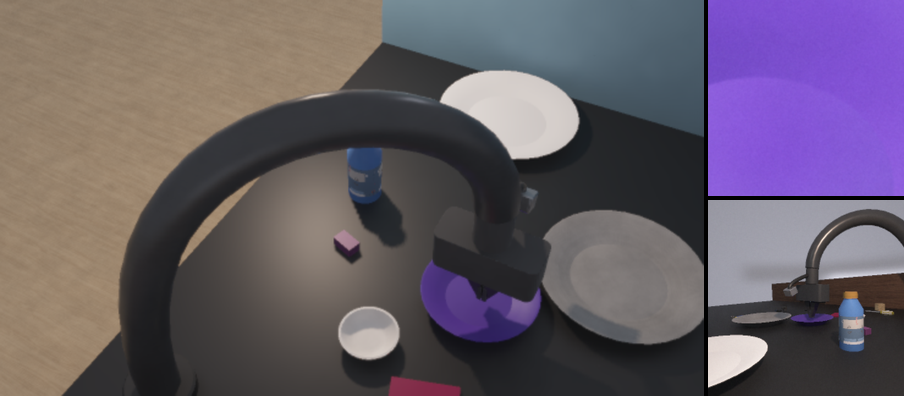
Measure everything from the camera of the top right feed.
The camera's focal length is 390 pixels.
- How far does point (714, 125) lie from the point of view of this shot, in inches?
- 4.6 in
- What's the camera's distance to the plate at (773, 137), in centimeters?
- 12.1 cm
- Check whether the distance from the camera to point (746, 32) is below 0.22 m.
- yes
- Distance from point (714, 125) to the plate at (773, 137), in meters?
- 0.018 m
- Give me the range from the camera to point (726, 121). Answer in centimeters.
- 11.7 cm
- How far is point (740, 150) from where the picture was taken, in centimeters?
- 12.2 cm
